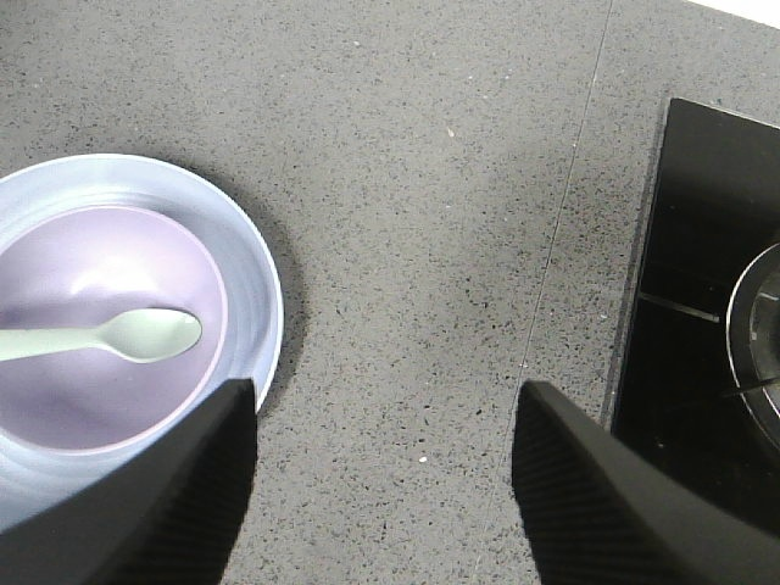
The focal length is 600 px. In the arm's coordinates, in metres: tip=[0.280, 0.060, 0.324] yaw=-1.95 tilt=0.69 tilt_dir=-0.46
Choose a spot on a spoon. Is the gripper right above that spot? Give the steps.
Spoon: at (144, 335)
Spot straight below the gripper: (350, 458)
Offset right in the picture ≈ -0.123 m
Offset up in the picture ≈ 0.066 m
Picture right, in the arm's axes = (cos(yaw), sin(yaw)) = (cos(-1.95), sin(-1.95)) = (-0.370, -0.929)
Picture up, in the arm's axes = (-sin(yaw), cos(yaw)) = (0.929, -0.370)
Move = offset right × picture right + offset up × picture up = -0.123 × (-0.370, -0.929) + 0.066 × (0.929, -0.370) = (0.107, 0.090) m
New position = tip + move = (0.280, 0.060) + (0.107, 0.090) = (0.387, 0.150) m
Length of the move = √(0.107² + 0.090²) = 0.140 m
Lined up (within 0.02 m)? 0.140 ≥ 0.02, so no
